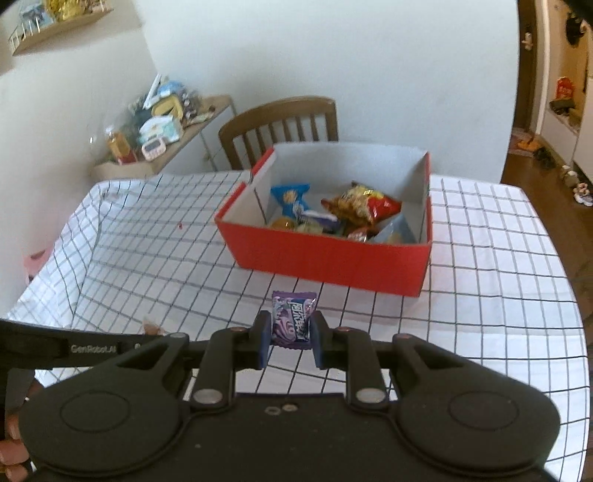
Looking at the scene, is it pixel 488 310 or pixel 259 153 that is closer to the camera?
pixel 488 310

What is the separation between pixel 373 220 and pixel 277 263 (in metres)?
0.154

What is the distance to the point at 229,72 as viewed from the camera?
1019mm

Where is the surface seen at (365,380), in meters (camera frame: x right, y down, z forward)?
(0.019, 0.033, 0.063)

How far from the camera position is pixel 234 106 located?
3.773ft

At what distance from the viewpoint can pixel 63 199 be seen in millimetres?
697

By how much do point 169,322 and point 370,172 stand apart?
420 mm

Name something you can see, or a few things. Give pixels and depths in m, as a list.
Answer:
- red cardboard box [326, 256]: 0.334 m
- wooden chair [282, 126]: 1.011 m
- white checked cloth [148, 252]: 0.527 m
- small purple candy packet [292, 320]: 0.138 m

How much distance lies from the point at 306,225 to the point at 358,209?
0.270 feet

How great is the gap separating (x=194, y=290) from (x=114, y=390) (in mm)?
402

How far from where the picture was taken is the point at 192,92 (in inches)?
43.24

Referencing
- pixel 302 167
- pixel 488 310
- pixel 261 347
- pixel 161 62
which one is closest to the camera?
pixel 261 347

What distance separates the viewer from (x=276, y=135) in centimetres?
103.4

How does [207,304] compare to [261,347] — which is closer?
[261,347]

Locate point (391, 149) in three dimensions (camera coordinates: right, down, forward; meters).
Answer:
(0.163, -0.168, 0.410)

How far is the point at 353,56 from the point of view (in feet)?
2.836

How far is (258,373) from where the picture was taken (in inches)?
12.60

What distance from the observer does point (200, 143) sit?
949 mm
